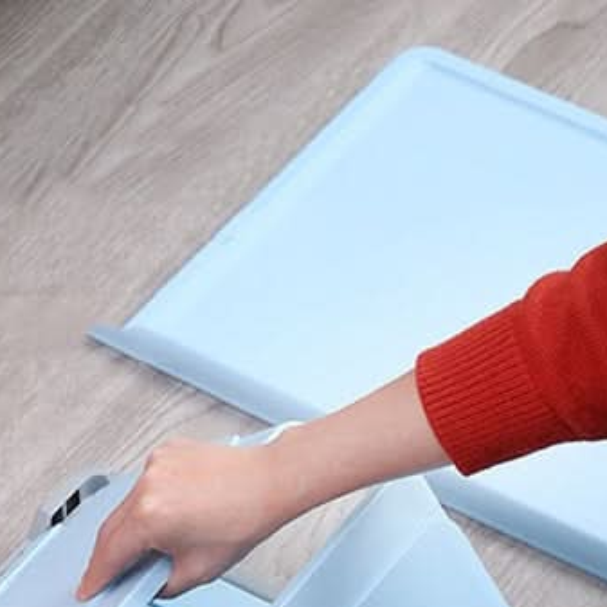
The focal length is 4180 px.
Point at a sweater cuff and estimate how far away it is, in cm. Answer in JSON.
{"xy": [485, 397], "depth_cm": 225.2}
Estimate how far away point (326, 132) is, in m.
3.05
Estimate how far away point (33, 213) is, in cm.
301.2
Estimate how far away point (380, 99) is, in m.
3.08
